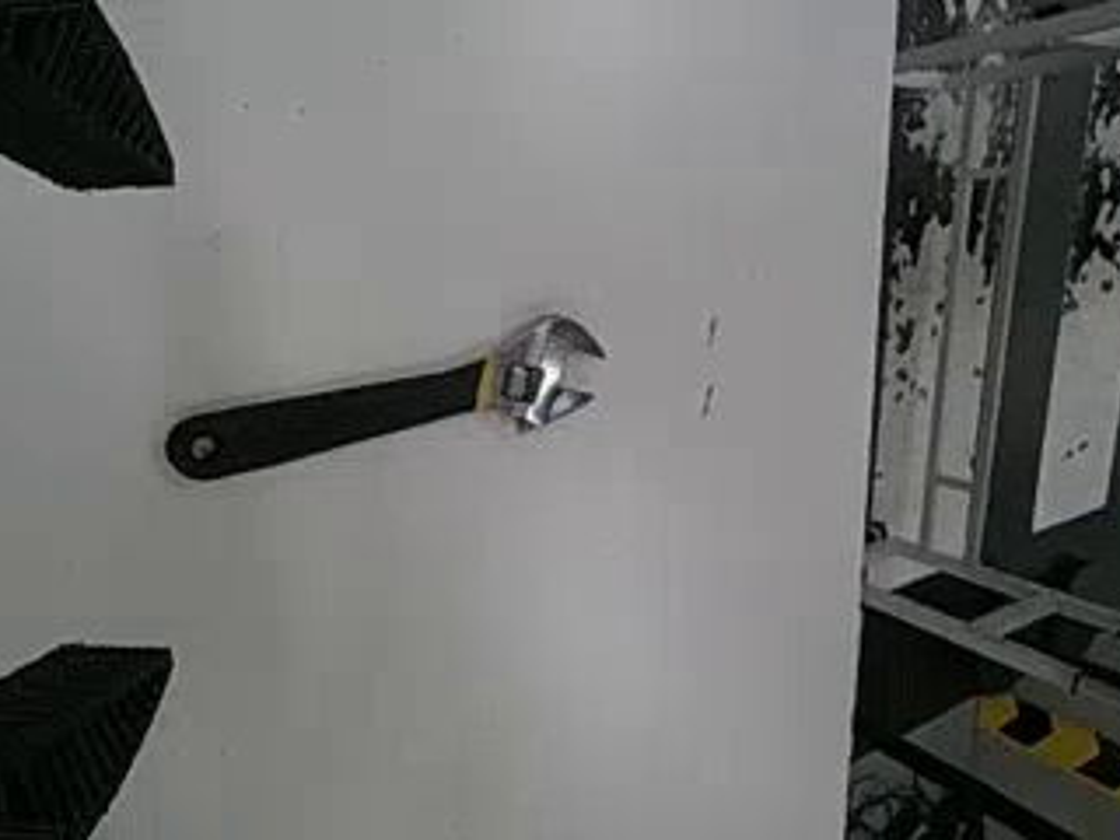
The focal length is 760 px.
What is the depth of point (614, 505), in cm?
39.0
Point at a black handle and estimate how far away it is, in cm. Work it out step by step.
Location: (260, 435)
Edge pixels: (168, 454), (477, 393)
Apparent size = √((477 − 168)² + (454 − 393)²) = 315 px
Physical size ≈ 12.7 cm
Distance = focal length × physical size ÷ apparent size = 760 × 12.7 ÷ 315 = 30.6 cm
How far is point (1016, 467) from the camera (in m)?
1.990
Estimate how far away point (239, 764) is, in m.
0.321
